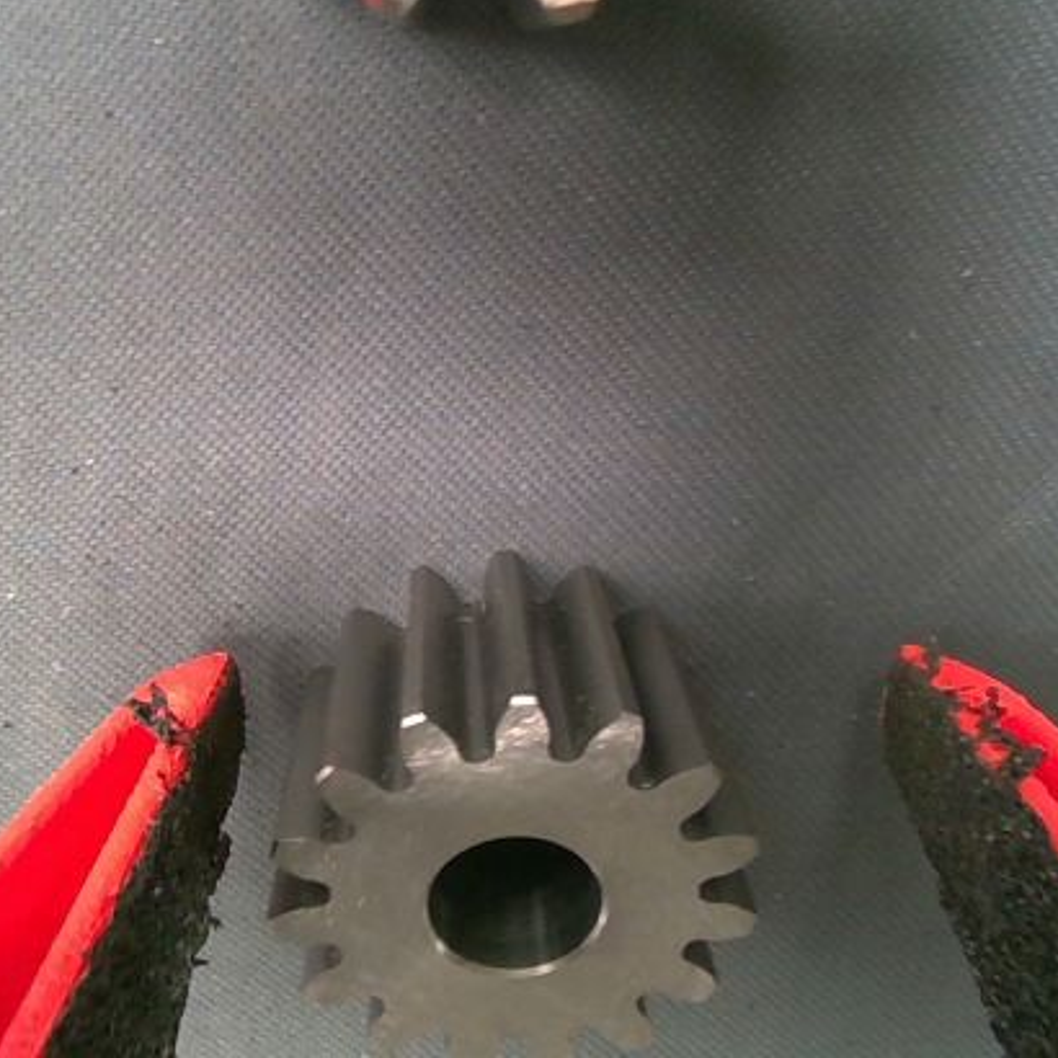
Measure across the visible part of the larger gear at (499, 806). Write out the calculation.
True size ≈ 4.0 cm
Edge pixels: (286, 799), (742, 815)
Size in the image = √((742 − 286)² + (815 − 799)²) = 456 px
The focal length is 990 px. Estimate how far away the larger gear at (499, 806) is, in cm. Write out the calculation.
Distance = focal length × true size ÷ size in the image = 990 × 4.0 ÷ 456 = 8.7 cm
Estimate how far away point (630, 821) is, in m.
0.083
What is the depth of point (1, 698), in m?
0.106
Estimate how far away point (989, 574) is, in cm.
10.4
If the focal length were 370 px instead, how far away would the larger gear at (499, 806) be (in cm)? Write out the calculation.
Distance = focal length × true size ÷ size in the image = 370 × 4.0 ÷ 456 = 3.2 cm
